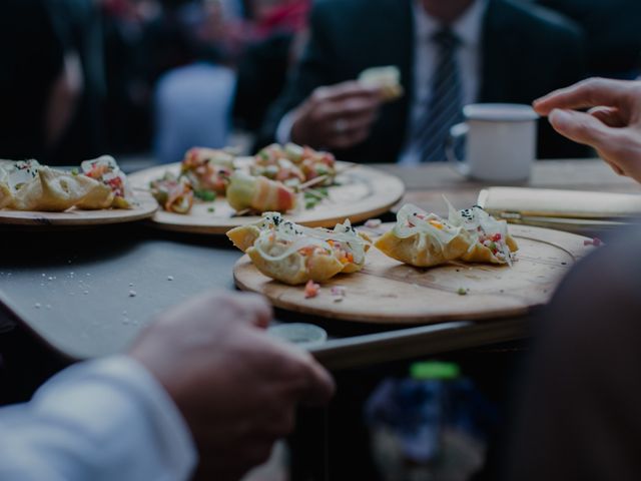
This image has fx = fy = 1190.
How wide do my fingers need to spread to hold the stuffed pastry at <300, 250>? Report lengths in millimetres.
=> roughly 51 mm
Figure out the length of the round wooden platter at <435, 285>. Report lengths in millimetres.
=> roughly 309 mm
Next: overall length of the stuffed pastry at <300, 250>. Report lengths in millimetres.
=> roughly 120 mm
